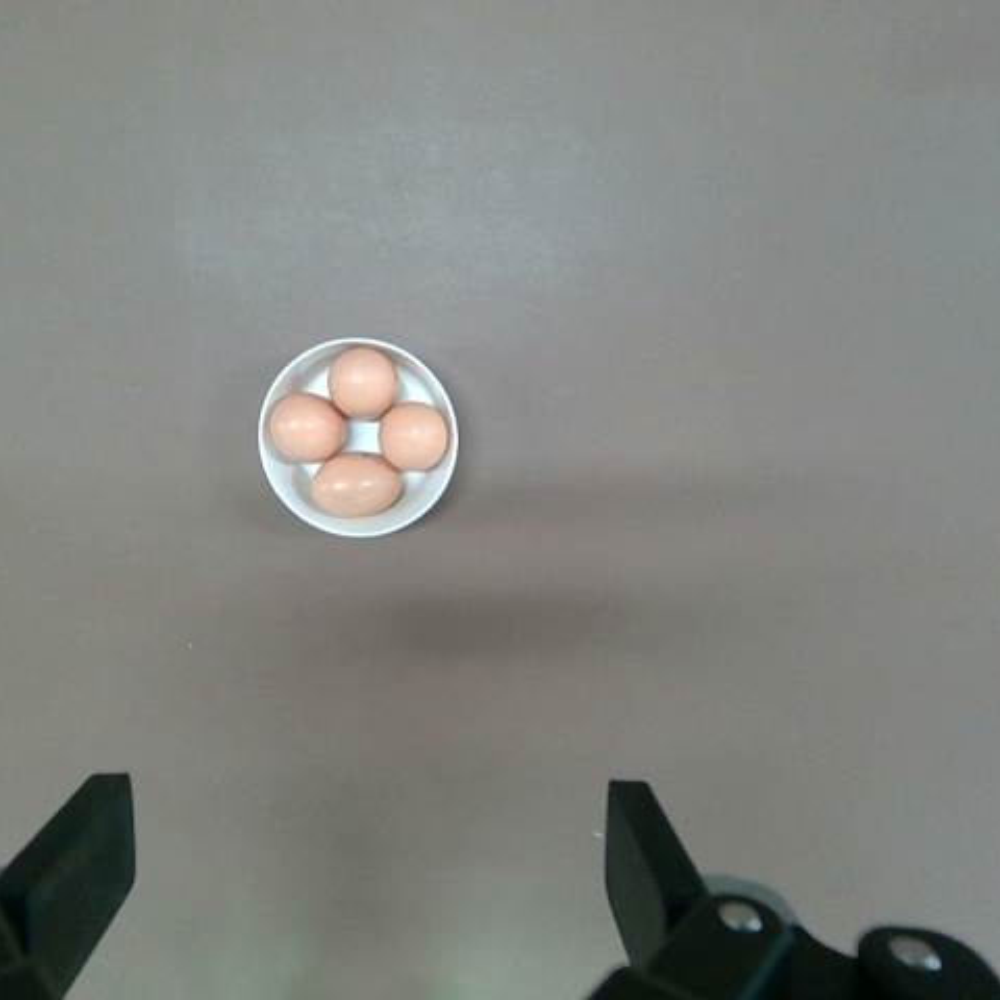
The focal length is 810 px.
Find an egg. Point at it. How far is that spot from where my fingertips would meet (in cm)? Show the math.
Where the fingertips would meet: at (377, 796), depth ≈ 16.4 cm
Egg: at (357, 484), depth ≈ 48.5 cm
Forward = object depth - fingertip depth = 48.5 - 16.4 = 32.1 cm
Right of the fingertips ≈ -3.3 cm
Down from the fingertips ≈ -7.1 cm
Straight-line distance = √(forward² + right² + down²) = √(32.1² + (-3.3)² + (-7.1)²) = 33.0 cm
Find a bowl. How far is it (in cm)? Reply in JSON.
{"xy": [307, 373], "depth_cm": 49.6}
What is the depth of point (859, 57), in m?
0.47
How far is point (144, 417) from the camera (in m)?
0.53
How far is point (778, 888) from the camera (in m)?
0.59
